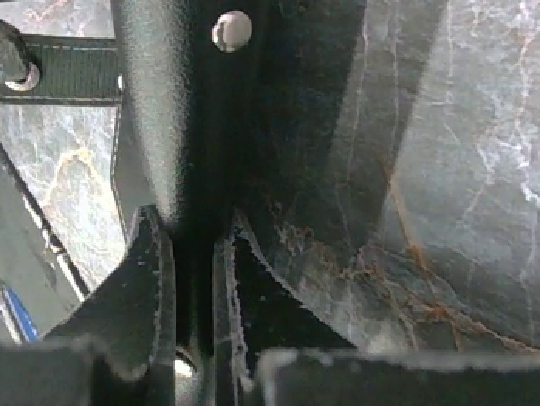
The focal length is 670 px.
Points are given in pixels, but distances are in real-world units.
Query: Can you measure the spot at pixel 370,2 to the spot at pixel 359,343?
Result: about 6.7 cm
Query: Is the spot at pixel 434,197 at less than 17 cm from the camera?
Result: yes
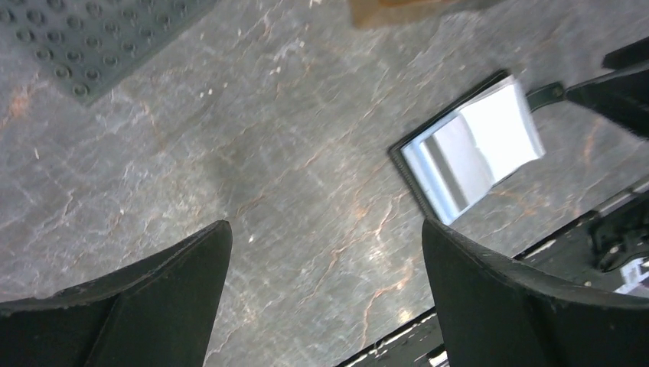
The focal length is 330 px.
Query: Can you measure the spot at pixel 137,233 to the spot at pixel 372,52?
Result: about 26.1 cm
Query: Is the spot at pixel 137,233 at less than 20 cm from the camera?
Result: no
